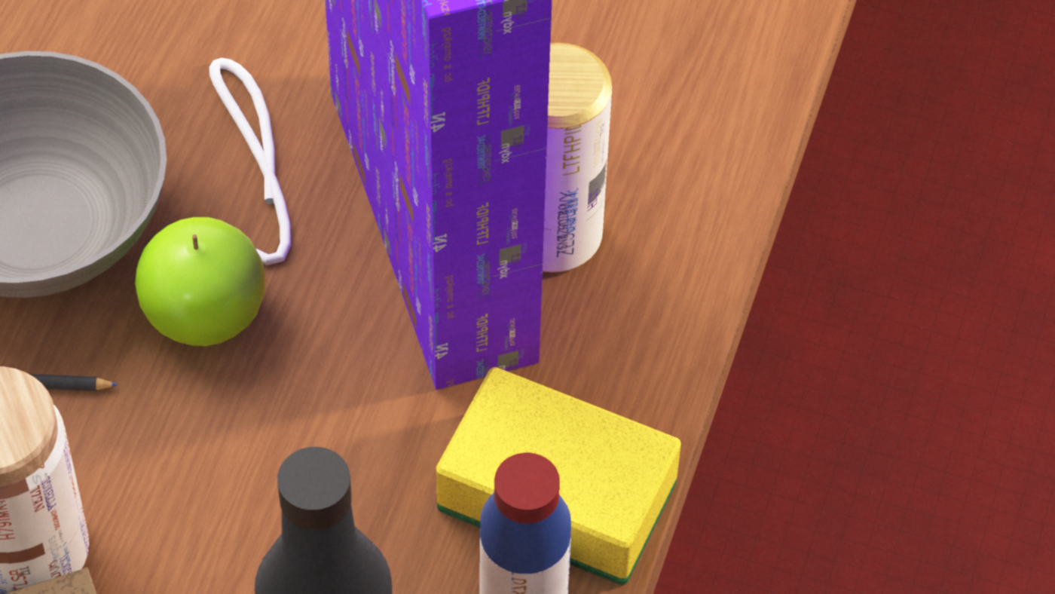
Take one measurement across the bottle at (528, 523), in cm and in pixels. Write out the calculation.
True span ~ 4.2 cm
Endpoints: (480, 523), (570, 523)
Span in the image = 570 - 480 = 90 px
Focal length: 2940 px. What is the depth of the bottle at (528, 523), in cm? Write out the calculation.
Depth = focal length * true span / span in the image = 2940 * 4.2 / 90 = 137.2 cm
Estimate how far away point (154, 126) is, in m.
1.53
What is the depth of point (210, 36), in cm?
163.1
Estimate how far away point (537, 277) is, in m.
1.45
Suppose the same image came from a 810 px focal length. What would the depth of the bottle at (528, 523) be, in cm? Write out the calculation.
Depth = focal length * true span / span in the image = 810 * 4.2 / 90 = 37.8 cm
